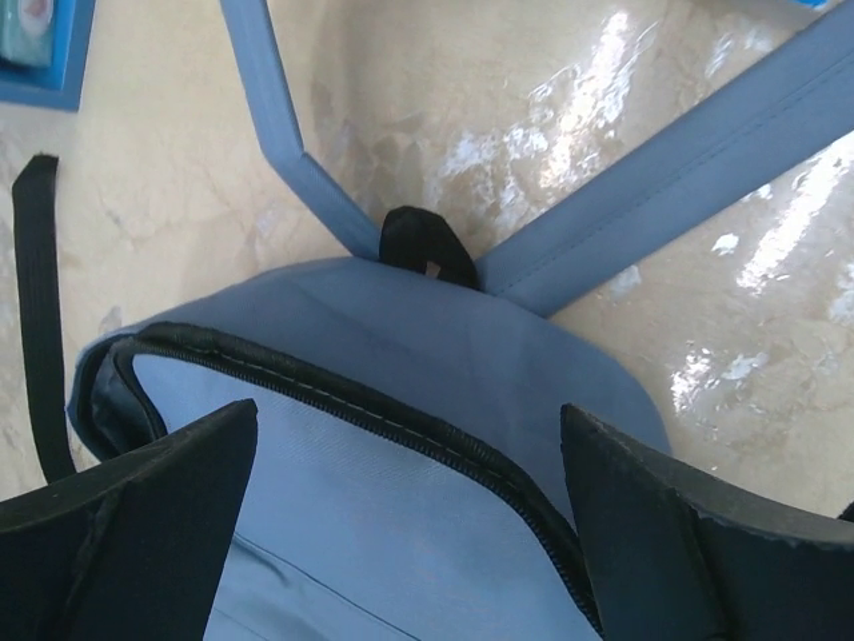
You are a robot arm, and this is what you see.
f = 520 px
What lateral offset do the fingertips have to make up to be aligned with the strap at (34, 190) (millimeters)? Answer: left: 289 mm
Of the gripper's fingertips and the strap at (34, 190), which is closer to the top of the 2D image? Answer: the strap at (34, 190)
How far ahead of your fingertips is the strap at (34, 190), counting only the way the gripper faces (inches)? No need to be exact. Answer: around 10 in
